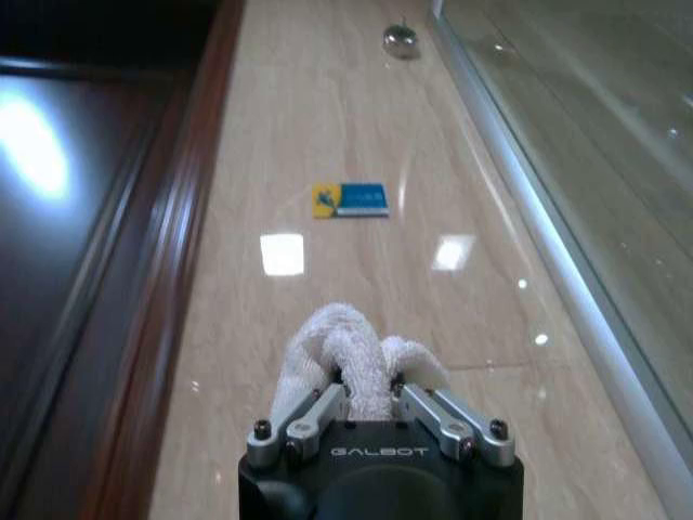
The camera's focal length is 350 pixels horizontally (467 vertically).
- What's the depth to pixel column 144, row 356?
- 0.413 m
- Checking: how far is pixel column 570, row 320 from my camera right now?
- 0.507 m
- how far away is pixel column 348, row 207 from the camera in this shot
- 0.601 m
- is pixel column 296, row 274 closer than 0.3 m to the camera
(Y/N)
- N
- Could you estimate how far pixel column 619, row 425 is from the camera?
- 0.426 m
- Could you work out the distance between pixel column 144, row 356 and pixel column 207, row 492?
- 0.145 m
